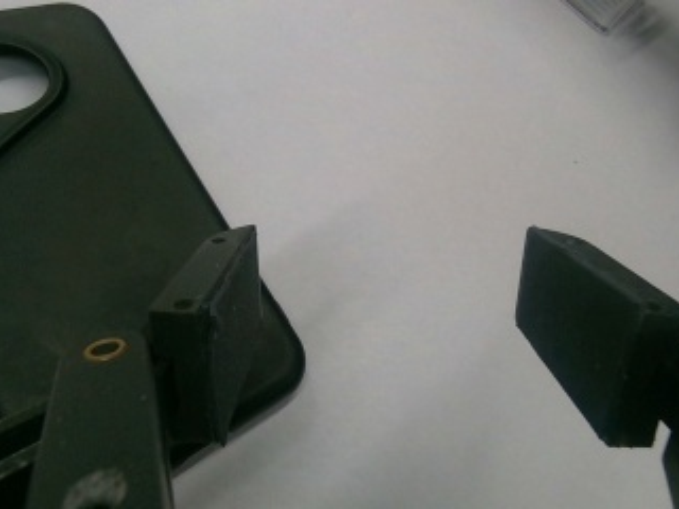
Estimate how far from the lens the black case at pixel (54, 213) is.
13.7 cm
What's the camera depth reading for the spot at pixel (11, 100)?
15.5 cm
Need the closer of the spot at pixel (213, 79) and the spot at pixel (26, 204) to the camera.
the spot at pixel (26, 204)
How far off is the spot at pixel (627, 338) from whoever took this picture?
7.1 cm
